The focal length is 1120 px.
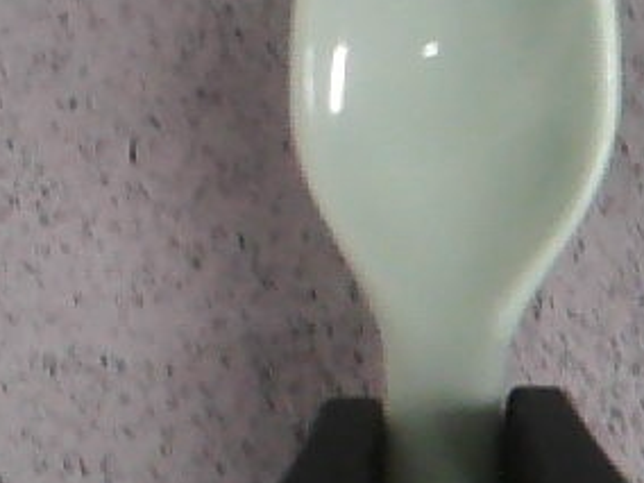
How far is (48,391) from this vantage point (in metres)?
0.28

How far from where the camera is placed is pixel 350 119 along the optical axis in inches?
4.69

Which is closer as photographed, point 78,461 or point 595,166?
point 595,166

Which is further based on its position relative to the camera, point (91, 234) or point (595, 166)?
point (91, 234)

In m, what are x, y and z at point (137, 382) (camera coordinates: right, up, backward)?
(-0.043, -0.033, -0.273)

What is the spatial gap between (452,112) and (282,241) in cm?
15.8

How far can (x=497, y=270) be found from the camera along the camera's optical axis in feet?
0.37

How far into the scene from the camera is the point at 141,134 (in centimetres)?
28.0

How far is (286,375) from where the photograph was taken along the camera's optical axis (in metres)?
0.27

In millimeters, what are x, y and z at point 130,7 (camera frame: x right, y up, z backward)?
(-47, 58, -283)

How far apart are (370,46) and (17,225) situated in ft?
0.59

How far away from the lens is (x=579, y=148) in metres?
0.11

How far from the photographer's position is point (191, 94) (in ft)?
0.92

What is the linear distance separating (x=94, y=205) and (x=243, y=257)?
3.9 cm

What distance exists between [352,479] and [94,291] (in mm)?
188

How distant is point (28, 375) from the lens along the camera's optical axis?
0.28 meters

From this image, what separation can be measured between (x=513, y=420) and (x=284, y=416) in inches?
6.42

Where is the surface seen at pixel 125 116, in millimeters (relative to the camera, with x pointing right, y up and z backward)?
(-48, 31, -281)

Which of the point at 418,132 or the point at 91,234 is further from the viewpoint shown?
the point at 91,234

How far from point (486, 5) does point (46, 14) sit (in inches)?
7.54

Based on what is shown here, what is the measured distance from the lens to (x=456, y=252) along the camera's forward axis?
11.4 cm
